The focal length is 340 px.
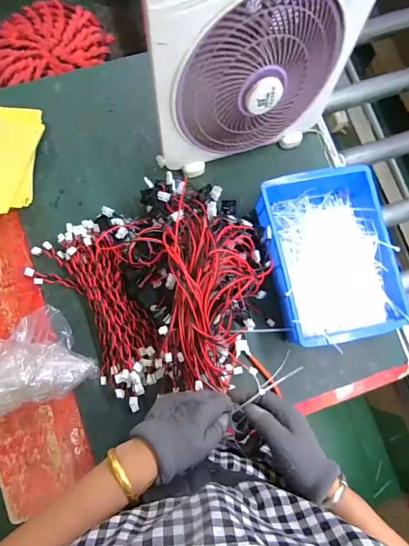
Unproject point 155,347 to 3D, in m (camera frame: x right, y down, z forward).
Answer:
(-0.085, 0.131, 0.583)

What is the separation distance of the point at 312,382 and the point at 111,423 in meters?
0.380

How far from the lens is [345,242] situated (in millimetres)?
640

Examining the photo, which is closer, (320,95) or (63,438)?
(63,438)

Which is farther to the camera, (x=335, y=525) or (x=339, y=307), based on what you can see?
(x=339, y=307)

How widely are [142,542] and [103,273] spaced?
436 millimetres

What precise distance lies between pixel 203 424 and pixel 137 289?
0.302 meters

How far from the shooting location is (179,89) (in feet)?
1.709

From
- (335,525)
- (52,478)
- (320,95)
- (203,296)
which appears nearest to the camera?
(335,525)

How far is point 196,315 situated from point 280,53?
39.4cm

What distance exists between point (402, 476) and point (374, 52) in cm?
183.6

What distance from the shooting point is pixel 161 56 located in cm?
46.9

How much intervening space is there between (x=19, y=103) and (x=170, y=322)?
0.560 meters

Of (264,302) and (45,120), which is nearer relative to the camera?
(264,302)

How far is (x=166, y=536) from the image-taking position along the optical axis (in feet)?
0.802

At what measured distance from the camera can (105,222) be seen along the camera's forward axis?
0.602m

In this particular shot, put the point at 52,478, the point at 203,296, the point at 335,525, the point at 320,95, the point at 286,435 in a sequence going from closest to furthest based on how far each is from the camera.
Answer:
the point at 335,525, the point at 286,435, the point at 203,296, the point at 52,478, the point at 320,95

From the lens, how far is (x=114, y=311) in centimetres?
58.8

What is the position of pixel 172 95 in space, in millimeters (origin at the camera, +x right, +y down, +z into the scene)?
(-47, -255, 526)

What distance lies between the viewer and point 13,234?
0.650 metres

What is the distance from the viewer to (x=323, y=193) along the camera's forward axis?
69.1 cm

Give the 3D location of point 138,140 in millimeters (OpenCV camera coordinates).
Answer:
(-134, -264, 717)

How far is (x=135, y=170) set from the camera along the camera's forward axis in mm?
703
